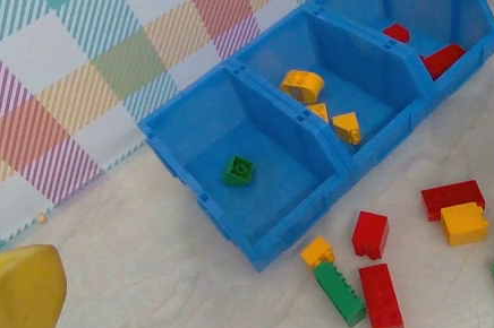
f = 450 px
If the robot picked up the green brick at x=351, y=308, it would carry it to the yellow brick at x=465, y=224 by moving it to the right in the frame.
the on-screen vertical direction for getting the green brick at x=351, y=308 to the yellow brick at x=465, y=224 is up
